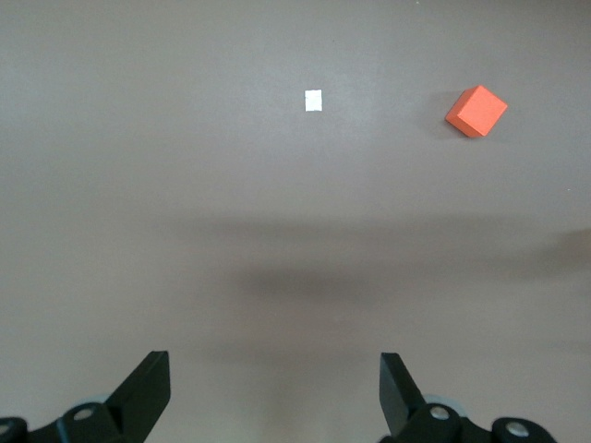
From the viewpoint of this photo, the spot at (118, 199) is 57 cm away.
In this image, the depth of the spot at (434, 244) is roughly 57 cm.
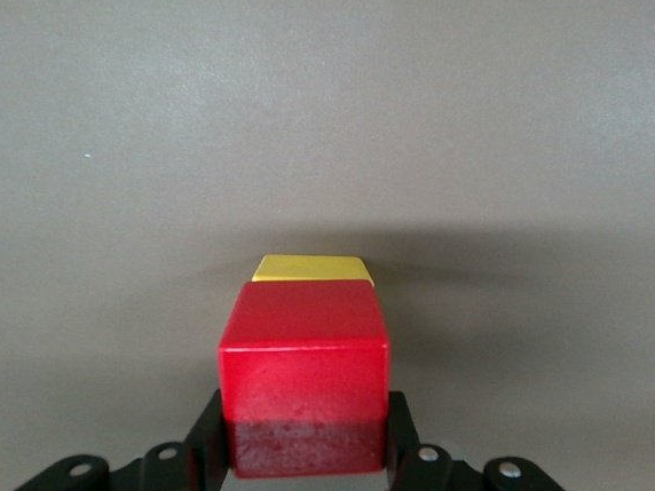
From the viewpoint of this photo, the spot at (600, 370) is 24 cm away.
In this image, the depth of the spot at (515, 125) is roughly 21 cm.
